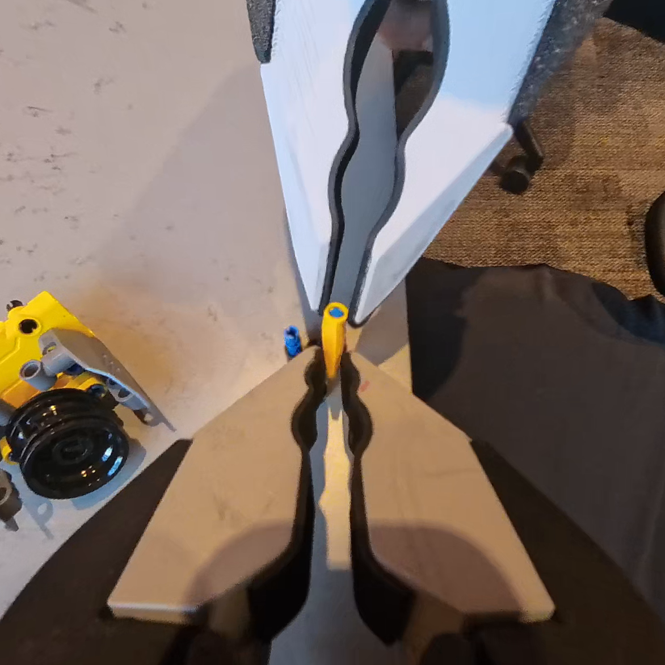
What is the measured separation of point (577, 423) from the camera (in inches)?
10.41

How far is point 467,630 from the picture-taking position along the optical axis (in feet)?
0.187

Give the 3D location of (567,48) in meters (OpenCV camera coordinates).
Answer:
(0.053, -0.062, 0.114)

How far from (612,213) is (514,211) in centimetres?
21.2

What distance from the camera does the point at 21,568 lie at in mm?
146

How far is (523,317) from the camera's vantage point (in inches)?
11.64

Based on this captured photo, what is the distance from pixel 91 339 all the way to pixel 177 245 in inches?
2.19

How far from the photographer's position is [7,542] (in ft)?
0.491

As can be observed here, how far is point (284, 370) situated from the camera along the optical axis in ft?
0.387

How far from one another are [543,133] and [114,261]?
1148 millimetres

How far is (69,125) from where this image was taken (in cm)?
21.8

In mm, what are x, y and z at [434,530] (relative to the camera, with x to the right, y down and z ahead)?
(17, 33, 71)

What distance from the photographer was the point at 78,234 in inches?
7.78

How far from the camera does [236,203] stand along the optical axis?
8.07 inches

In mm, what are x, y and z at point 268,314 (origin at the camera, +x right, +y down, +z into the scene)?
(-25, -5, 186)

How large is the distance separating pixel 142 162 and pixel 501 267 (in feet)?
0.787
